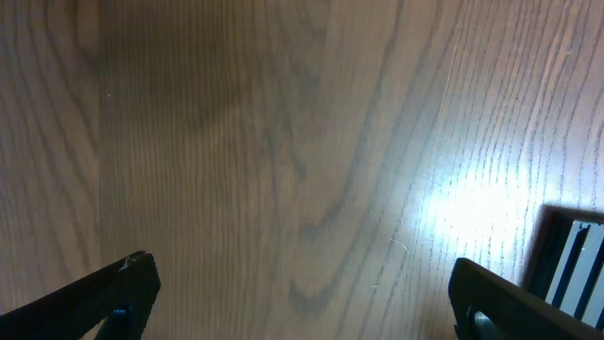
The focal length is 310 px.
Looking through the camera, the point at (213, 202) is about 264 mm away.
The range from the camera to the point at (375, 147) is 247 mm.
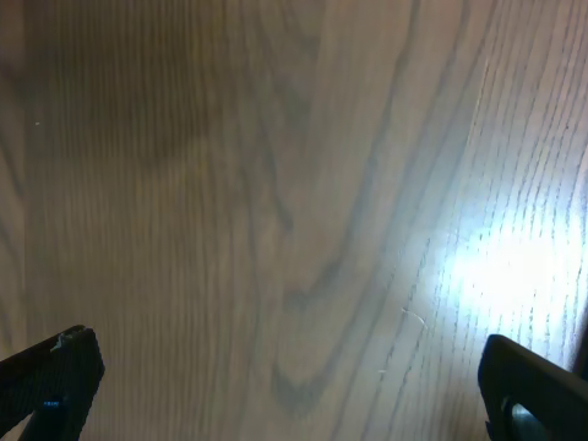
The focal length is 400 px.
Looking through the camera, the point at (194, 261) is about 261 mm away.
The range from the camera to the point at (560, 248) is 253 mm.
